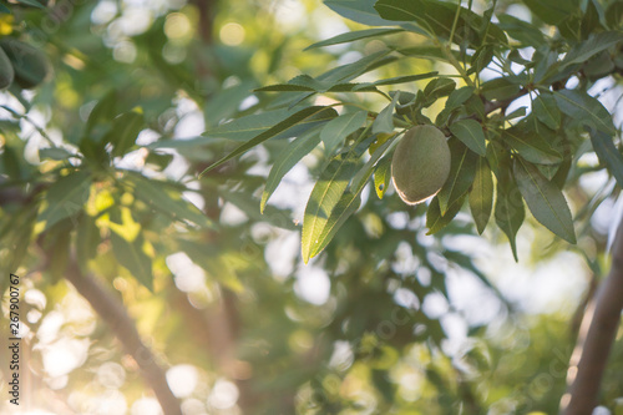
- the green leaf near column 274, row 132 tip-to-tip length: 3.0 in
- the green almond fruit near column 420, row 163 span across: 1.2 in
